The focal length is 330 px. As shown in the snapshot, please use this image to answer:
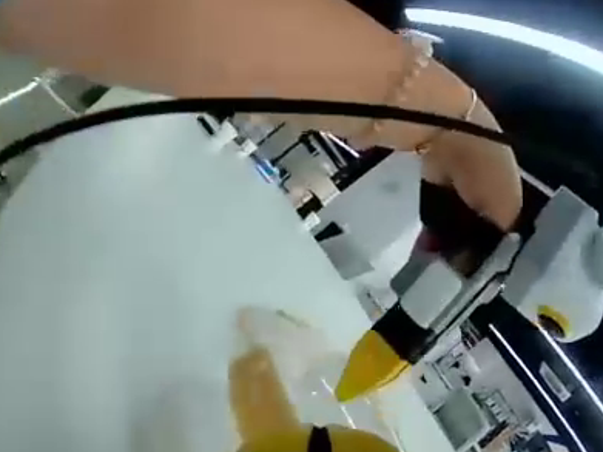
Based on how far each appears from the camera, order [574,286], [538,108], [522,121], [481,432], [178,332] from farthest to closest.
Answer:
1. [522,121]
2. [538,108]
3. [481,432]
4. [178,332]
5. [574,286]

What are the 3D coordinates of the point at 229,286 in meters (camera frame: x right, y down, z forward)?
(-0.084, 0.068, 0.366)

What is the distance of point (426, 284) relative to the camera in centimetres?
15.0

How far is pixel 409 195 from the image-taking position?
10.651ft

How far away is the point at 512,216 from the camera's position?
14.4cm

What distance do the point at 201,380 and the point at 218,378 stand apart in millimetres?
20

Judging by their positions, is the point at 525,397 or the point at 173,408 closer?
the point at 173,408

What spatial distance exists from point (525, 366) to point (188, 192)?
5.02 metres

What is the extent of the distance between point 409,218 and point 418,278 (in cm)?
309.3

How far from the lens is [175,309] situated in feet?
0.79

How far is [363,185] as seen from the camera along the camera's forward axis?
3690 mm

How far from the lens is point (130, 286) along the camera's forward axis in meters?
0.21

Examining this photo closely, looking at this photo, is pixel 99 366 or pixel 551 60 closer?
pixel 99 366

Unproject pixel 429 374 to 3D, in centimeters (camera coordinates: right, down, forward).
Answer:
(100.1, 112.6, 219.6)

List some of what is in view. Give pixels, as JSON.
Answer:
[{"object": "black cable", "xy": [116, 114]}, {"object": "box", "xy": [278, 341]}, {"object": "bare forearm", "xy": [208, 19]}]

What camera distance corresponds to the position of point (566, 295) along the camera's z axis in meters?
0.12

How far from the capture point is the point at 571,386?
302.7cm

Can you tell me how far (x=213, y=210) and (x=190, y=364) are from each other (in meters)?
0.36
